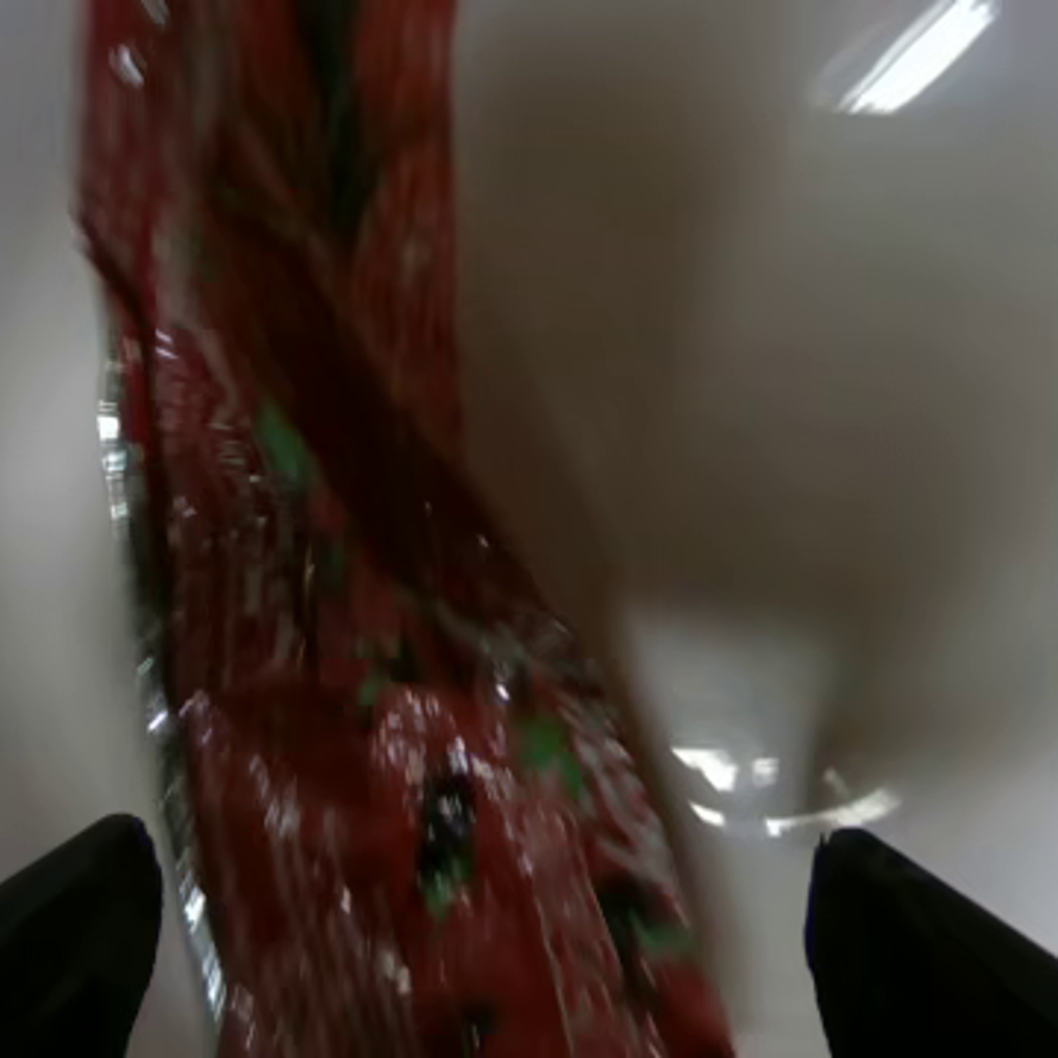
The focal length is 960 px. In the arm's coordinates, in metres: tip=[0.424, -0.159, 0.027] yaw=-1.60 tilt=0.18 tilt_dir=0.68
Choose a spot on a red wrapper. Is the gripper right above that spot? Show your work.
Red wrapper: pixel (398, 736)
Where the gripper would land: (488, 816)
Offset right in the image ≈ -0.010 m
Offset up in the image ≈ 0.010 m
Image right, in the arm's axes = (cos(yaw), sin(yaw)) = (cos(-1.60), sin(-1.60)) = (-0.029, -1.000)
Image up, in the arm's axes = (-sin(yaw), cos(yaw)) = (1.000, -0.029)
Move = offset right × image right + offset up × image up = -0.010 × (-0.029, -1.000) + 0.010 × (1.000, -0.029) = (0.010, 0.010) m
New position = tip + move = (0.424, -0.159) + (0.010, 0.010) = (0.434, -0.149) m
Length of the move = √(0.010² + 0.010²) = 0.014 m
Lined up (within 0.02 m)? 0.014 < 0.02, so yes
